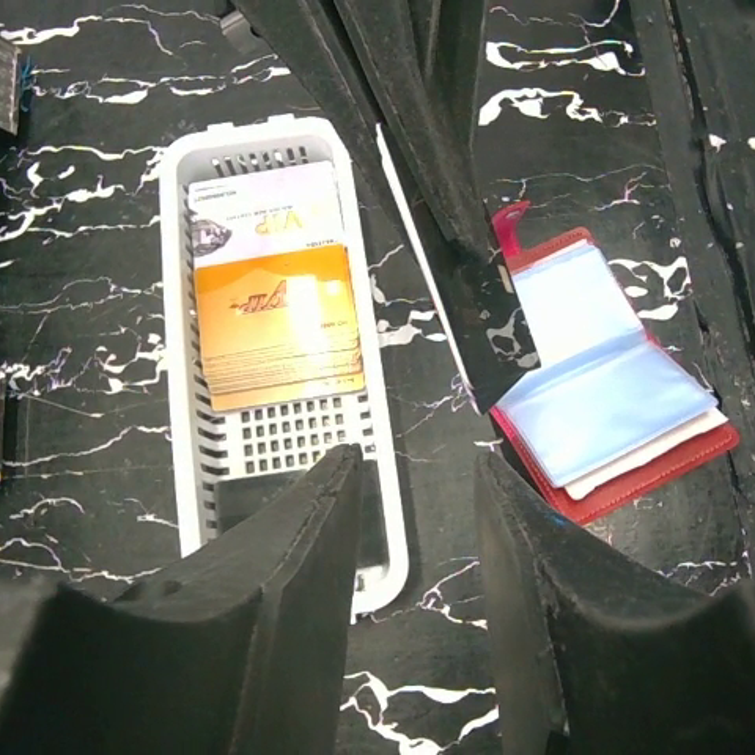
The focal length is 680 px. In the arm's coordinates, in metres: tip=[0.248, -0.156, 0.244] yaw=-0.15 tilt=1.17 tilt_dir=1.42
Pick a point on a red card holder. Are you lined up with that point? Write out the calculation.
Red card holder: pixel (634, 483)
Spot straight below the gripper: (413, 536)
Gap right in the image: about 0.113 m
Gap up in the image: about 0.025 m
Image right, in the arm's axes = (cos(yaw), sin(yaw)) = (cos(-0.15), sin(-0.15)) = (0.989, -0.149)
Image up, in the arm's axes = (-sin(yaw), cos(yaw)) = (0.149, 0.989)
Move = gap right * image right + gap up * image up = 0.113 * (0.989, -0.149) + 0.025 * (0.149, 0.989) = (0.115, 0.008) m
New position = tip + move = (0.248, -0.156) + (0.115, 0.008) = (0.363, -0.148) m
Distance to move = sqrt(0.115^2 + 0.008^2) = 0.115 m
Lined up (within 0.02 m)? 0.115 >= 0.02, so no
